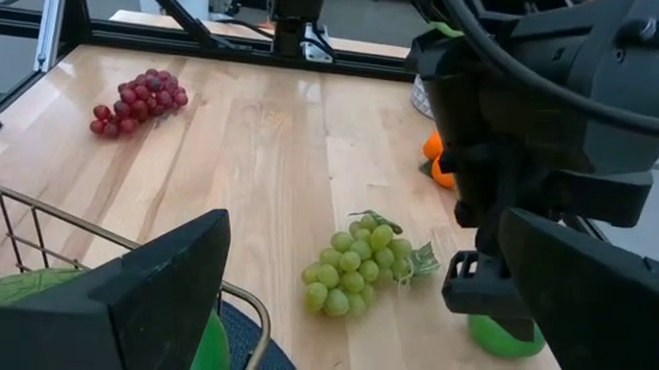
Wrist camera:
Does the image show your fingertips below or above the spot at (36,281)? Above
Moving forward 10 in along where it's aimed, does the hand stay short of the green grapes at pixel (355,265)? No
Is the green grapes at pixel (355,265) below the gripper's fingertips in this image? Yes
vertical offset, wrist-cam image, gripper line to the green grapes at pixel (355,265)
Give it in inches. Down: 5.8 in
